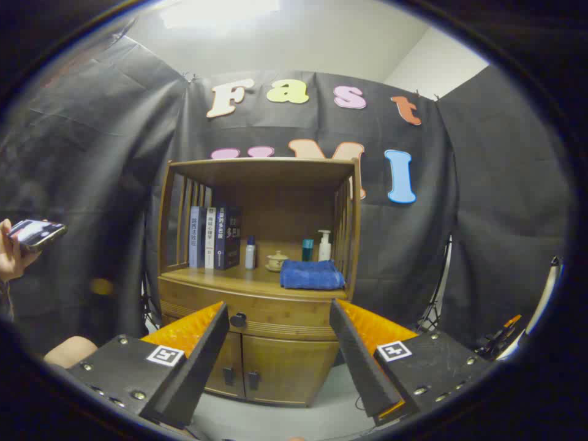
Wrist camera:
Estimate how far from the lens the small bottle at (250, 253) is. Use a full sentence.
The distance from the camera to the small bottle at (250, 253) is 724 mm.
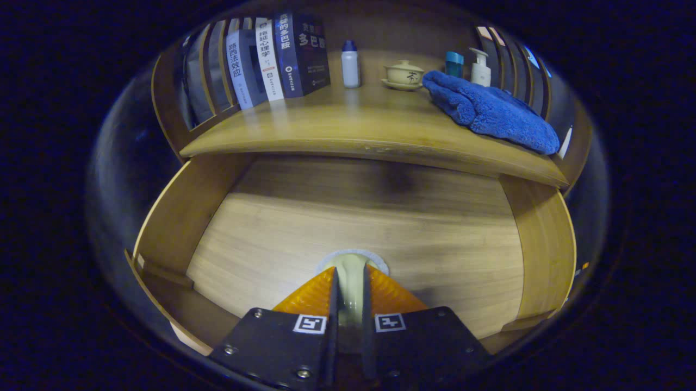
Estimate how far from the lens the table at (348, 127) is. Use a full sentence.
The distance from the camera to the table at (348, 127) is 138 mm.
